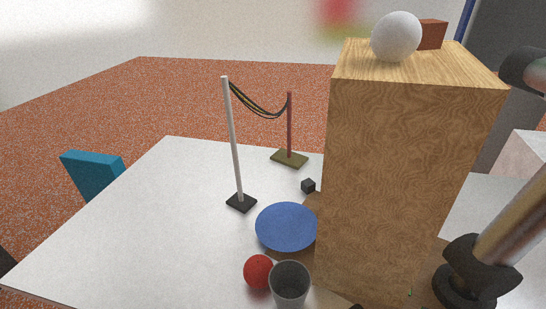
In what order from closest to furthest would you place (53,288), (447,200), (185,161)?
(447,200)
(53,288)
(185,161)

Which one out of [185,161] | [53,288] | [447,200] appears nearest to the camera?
[447,200]

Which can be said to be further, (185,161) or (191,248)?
(185,161)

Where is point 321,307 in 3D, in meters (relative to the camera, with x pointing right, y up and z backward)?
(0.108, -0.338, -0.588)

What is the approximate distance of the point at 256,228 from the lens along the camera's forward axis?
74.3 cm

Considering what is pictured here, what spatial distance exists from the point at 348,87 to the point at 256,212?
56.7 cm

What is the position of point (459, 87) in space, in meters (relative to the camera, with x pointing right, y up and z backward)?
(0.216, 0.078, -0.308)

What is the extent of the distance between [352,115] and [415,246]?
27.5cm

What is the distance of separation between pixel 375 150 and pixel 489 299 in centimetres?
42.2

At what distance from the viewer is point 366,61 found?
402 mm

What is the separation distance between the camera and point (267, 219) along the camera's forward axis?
78.6cm

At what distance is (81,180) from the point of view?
1768mm

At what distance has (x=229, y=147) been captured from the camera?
113.7 centimetres

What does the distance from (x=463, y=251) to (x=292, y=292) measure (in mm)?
369

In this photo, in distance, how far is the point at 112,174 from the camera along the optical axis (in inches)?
64.39

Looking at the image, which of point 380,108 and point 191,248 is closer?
point 380,108

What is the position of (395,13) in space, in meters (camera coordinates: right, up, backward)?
(0.164, 0.189, -0.356)

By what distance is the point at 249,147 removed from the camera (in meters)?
1.132

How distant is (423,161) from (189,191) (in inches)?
29.34

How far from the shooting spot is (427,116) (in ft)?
1.107

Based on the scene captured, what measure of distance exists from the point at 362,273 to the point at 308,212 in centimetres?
26.5

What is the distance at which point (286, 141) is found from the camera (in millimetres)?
2702

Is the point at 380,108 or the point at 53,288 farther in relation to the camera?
the point at 53,288
